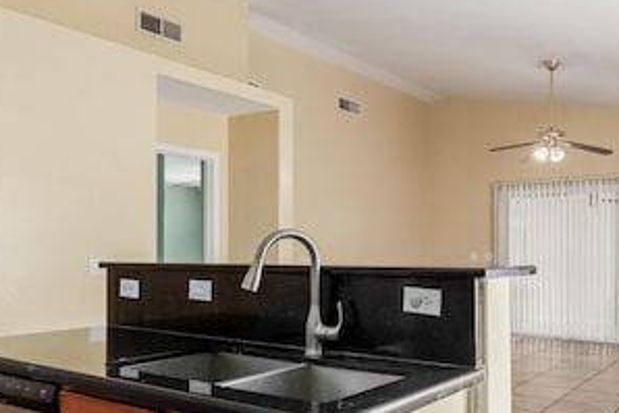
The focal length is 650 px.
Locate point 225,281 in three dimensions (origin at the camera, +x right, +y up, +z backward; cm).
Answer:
(-30, -28, -240)

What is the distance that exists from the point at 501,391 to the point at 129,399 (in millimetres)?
1008

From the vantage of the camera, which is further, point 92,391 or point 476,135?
point 476,135

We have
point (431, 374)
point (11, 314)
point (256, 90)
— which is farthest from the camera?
point (256, 90)

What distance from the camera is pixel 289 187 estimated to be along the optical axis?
5.95m

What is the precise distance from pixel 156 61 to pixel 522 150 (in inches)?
214

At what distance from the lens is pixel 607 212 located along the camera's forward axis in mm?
7910

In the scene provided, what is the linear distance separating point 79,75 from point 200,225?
251cm

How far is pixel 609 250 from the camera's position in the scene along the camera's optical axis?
788 cm

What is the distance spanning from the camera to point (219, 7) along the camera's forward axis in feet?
18.4

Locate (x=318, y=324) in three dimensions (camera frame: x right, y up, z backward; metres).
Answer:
(0.03, -0.35, -1.91)

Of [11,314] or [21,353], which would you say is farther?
[11,314]

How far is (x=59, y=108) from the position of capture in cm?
417

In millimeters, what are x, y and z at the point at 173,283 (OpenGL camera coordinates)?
(-527, -310, -2615)

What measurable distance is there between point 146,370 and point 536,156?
18.5 ft

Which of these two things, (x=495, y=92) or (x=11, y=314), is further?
(x=495, y=92)

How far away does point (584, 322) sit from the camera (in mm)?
8035

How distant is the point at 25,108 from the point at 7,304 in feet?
3.72

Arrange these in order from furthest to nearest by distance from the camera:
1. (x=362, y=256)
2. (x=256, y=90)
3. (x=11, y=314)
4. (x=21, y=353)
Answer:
(x=362, y=256) → (x=256, y=90) → (x=11, y=314) → (x=21, y=353)

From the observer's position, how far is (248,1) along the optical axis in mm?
5705

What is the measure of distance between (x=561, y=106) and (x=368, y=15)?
3.80m

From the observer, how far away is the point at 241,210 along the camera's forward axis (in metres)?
6.14

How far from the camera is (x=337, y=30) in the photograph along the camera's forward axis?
243 inches
